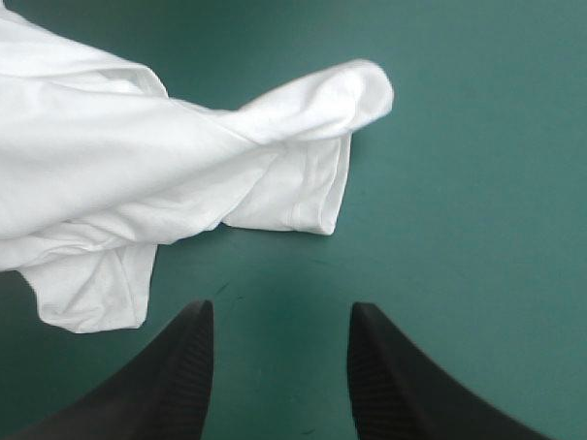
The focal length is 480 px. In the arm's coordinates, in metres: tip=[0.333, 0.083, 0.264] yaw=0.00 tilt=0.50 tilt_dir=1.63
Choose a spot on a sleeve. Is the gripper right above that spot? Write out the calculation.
Sleeve: pixel (306, 185)
Spot straight below the gripper: (284, 300)
Gap right in the image ≈ 0.012 m
Gap up in the image ≈ 0.075 m
Image right, in the arm's axes = (cos(yaw), sin(yaw)) = (cos(0.00), sin(0.00)) = (1.000, 0.000)
Image up, in the arm's axes = (-sin(yaw), cos(yaw)) = (0.000, 1.000)
Move = gap right × image right + gap up × image up = 0.012 × (1.000, 0.000) + 0.075 × (0.000, 1.000) = (0.012, 0.075) m
Target = tip + move = (0.333, 0.083) + (0.012, 0.075) = (0.345, 0.158) m
Distance to move = √(0.012² + 0.075²) = 0.076 m
Lined up (within 0.02 m)? 0.076 ≥ 0.02, so no
